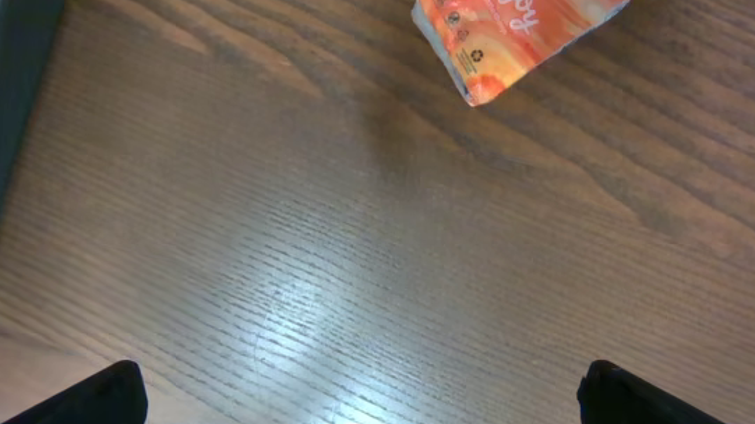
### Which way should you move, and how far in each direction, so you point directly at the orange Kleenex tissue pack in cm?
About 5.6 cm right and 6.6 cm up.

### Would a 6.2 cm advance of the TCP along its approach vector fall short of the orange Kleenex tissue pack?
yes

